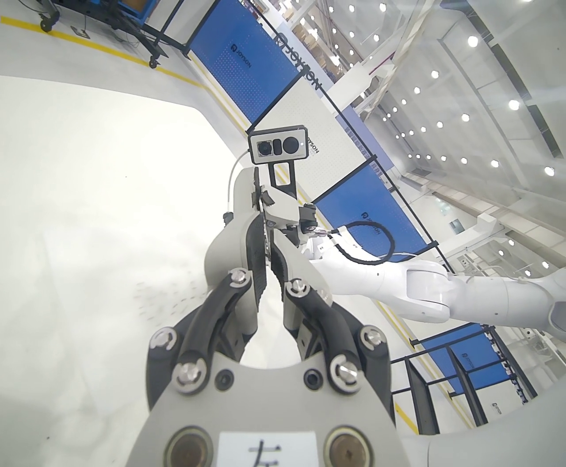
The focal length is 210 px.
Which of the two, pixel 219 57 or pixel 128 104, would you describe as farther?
pixel 219 57

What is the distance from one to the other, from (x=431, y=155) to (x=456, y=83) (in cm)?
224.3

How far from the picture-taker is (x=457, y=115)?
4521mm

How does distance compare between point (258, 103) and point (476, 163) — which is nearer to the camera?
point (258, 103)

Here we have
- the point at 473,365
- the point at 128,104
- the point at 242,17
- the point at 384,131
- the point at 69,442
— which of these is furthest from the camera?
the point at 384,131

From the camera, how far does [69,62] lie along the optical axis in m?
1.258

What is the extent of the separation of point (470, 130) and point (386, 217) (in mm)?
3838

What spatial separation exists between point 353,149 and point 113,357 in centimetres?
311.8

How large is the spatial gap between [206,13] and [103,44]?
1.683 metres

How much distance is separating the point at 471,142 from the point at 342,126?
4309 mm

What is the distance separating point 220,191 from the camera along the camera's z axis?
1.735ft

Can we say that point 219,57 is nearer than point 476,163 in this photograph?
Yes

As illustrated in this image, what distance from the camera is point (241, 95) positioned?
9.472 ft

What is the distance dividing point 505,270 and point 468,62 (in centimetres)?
443.3

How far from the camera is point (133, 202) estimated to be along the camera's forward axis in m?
0.322

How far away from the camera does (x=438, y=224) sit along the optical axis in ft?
17.342

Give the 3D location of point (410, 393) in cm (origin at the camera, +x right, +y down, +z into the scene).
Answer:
(176.3, 209.0, 261.7)

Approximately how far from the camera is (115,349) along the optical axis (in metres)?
0.215

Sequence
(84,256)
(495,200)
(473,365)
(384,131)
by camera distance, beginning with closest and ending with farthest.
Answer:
(84,256), (473,365), (495,200), (384,131)

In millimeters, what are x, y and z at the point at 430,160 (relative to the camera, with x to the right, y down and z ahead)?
(4514, -2127, 5948)

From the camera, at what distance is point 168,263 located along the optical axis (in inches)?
12.43

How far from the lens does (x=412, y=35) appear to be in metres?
3.630

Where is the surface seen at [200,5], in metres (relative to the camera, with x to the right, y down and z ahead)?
(-0.935, -2.845, 2.403)
